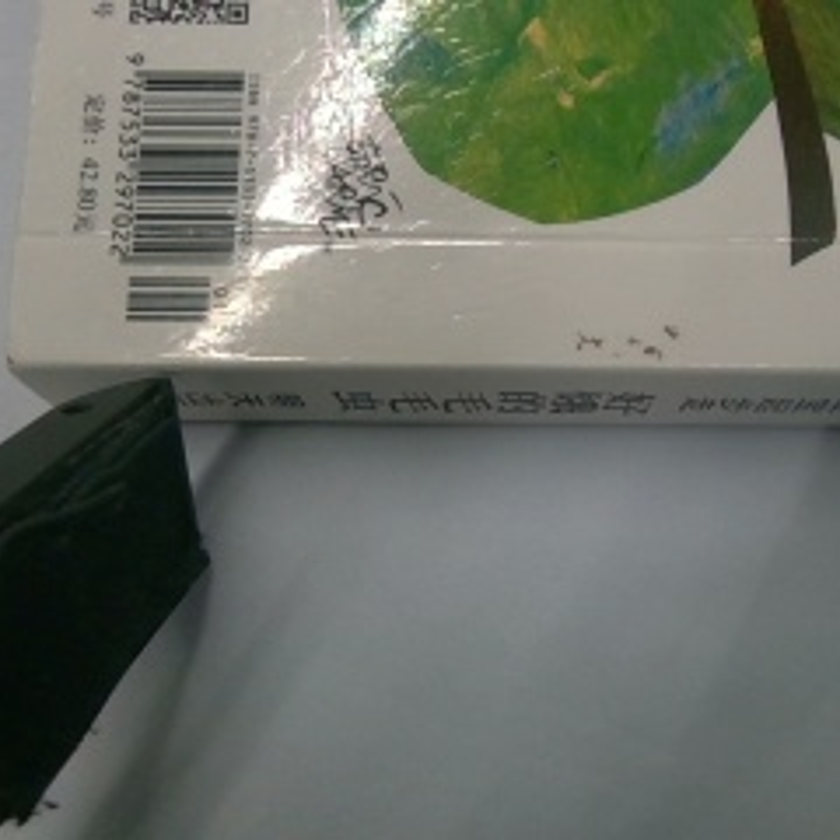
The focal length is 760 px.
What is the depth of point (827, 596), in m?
0.090
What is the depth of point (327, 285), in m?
0.088
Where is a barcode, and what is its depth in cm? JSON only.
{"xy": [187, 166], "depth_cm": 8.9}
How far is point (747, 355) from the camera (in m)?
0.087
